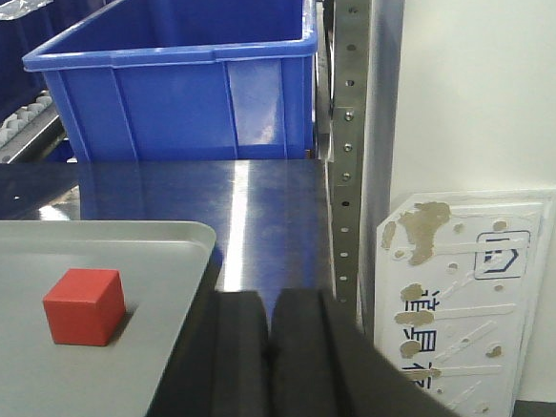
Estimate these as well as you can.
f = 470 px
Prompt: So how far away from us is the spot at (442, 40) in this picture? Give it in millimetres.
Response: About 745 millimetres

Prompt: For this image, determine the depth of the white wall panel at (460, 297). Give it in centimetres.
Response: About 92.0 centimetres

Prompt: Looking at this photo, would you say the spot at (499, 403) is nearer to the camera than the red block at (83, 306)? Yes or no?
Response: No

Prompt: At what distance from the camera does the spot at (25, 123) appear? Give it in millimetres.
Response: About 833 millimetres

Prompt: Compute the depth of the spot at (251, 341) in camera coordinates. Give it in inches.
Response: About 3.6 inches

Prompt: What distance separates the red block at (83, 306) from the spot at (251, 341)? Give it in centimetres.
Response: About 24.9 centimetres

